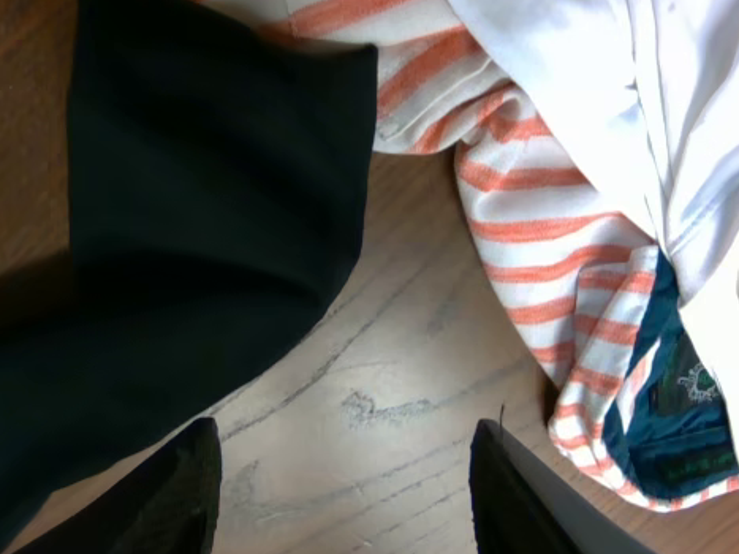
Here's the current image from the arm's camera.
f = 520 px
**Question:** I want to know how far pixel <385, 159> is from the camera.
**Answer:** That's 19.5 centimetres.

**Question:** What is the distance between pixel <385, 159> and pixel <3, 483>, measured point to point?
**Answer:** 20.2 centimetres

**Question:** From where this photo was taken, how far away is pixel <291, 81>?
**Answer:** Estimated at 16.4 centimetres.

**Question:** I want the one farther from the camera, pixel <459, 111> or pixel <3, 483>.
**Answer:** It's pixel <3, 483>.

